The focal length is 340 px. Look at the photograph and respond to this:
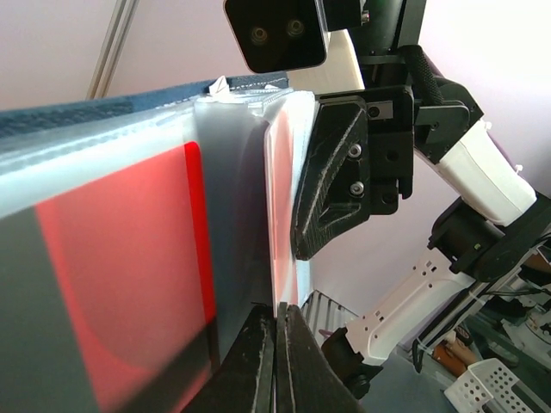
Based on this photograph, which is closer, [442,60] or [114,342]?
[114,342]

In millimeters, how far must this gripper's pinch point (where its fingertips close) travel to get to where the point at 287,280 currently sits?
21

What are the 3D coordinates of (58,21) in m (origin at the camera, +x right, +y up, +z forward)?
(-0.407, 0.345, 0.633)

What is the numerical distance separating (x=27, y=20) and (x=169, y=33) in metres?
0.265

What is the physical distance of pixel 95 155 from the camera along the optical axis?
0.061 metres

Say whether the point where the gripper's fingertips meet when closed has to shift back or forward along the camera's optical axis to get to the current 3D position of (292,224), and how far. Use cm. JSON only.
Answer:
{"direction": "forward", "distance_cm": 3.0}

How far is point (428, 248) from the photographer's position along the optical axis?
0.472 meters

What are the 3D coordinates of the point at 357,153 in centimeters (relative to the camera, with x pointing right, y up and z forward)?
(4.2, 2.5, 16.8)

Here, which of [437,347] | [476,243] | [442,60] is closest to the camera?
[476,243]

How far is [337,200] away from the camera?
17.8 centimetres

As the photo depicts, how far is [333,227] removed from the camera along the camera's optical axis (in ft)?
0.522

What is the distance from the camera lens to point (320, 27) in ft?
0.499

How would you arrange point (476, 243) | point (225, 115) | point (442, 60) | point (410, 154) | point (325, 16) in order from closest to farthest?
1. point (225, 115)
2. point (325, 16)
3. point (410, 154)
4. point (476, 243)
5. point (442, 60)

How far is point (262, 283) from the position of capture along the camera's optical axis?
0.342 feet

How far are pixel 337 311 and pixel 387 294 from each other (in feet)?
1.167

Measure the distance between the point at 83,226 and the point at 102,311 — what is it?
1.8cm

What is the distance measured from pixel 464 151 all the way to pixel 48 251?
0.330 m

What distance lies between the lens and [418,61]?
0.243 metres

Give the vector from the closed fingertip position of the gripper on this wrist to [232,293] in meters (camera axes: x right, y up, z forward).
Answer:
(-0.013, 0.006, 0.010)

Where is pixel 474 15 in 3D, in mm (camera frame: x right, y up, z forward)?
(374, 349, 618)

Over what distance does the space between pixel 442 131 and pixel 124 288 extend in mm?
262

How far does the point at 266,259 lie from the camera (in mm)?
103

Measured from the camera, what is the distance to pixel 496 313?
1.234m

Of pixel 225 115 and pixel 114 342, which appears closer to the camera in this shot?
pixel 114 342

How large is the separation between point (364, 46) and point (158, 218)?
7.95 inches

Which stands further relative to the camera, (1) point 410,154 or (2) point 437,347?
(2) point 437,347

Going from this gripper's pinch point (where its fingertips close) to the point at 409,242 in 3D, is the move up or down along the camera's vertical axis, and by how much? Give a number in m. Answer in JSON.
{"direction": "down", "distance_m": 0.056}
